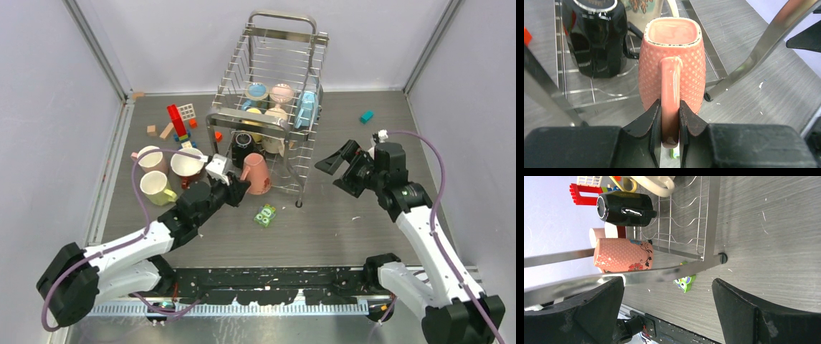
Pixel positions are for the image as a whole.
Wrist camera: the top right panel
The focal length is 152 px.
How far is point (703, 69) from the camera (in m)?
0.141
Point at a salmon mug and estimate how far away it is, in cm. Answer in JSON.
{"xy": [673, 66], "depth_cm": 11.8}
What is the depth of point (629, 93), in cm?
30.1
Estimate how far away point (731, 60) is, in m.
0.440
